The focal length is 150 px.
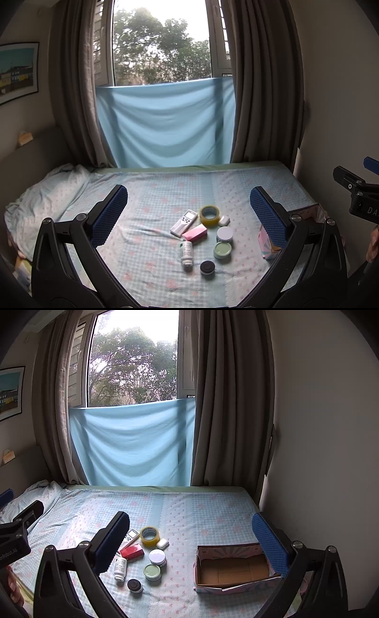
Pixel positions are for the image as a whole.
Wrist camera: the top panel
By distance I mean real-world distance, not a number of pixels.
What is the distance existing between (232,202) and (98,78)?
1.426 meters

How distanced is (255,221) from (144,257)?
0.520m

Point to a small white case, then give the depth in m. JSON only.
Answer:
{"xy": [224, 221], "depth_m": 0.602}

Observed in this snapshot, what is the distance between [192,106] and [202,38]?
1.912ft

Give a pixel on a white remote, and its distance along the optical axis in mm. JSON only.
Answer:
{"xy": [183, 223], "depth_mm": 614}

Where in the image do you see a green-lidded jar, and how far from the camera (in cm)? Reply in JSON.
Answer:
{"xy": [222, 250], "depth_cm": 44.7}

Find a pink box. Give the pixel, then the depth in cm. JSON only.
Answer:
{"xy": [195, 232], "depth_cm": 53.6}

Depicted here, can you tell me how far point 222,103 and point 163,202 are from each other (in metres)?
0.848

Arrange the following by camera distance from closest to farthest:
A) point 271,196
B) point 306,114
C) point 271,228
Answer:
point 271,228 < point 271,196 < point 306,114

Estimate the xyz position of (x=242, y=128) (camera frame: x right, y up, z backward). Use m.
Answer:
(0.374, 0.117, -0.983)

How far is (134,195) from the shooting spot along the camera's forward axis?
81.7 cm

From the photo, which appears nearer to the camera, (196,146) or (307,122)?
(307,122)

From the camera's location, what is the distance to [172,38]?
0.949 m

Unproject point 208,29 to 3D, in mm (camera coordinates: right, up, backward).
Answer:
(148, 924, -884)

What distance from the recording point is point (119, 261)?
412mm

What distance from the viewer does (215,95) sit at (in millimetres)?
1094

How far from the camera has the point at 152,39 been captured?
3.111 feet

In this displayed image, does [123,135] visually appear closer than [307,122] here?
No

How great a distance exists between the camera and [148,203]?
2.465 ft

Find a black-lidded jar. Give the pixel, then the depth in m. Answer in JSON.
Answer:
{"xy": [207, 267], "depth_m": 0.380}

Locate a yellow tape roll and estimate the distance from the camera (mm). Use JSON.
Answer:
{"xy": [209, 215], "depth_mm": 664}

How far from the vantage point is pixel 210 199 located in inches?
29.80

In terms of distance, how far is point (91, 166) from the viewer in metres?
1.091
